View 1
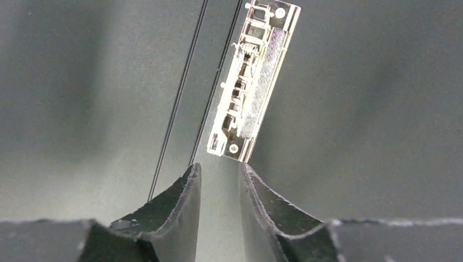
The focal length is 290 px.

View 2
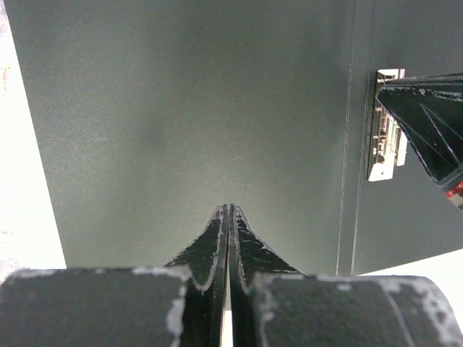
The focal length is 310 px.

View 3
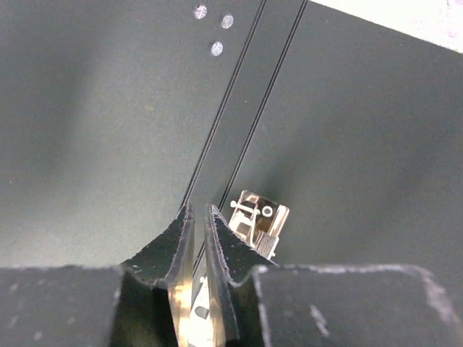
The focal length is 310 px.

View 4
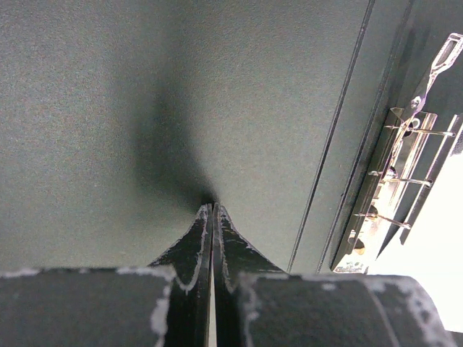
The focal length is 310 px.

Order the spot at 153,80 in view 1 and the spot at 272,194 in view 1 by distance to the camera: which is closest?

The spot at 272,194 in view 1.

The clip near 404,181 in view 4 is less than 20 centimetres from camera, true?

Yes.

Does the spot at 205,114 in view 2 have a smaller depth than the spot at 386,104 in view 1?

No.

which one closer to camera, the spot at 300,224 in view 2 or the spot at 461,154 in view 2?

The spot at 461,154 in view 2.

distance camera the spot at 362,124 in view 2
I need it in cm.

Approximately 27.4 centimetres.

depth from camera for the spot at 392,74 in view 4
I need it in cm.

Approximately 14.9 centimetres.

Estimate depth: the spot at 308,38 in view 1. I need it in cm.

Approximately 17.6 centimetres.

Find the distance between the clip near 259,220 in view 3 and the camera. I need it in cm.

Approximately 17.9 centimetres.

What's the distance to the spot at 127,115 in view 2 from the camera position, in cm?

Approximately 21.5 centimetres.

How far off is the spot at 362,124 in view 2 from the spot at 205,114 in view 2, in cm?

Approximately 14.1 centimetres.

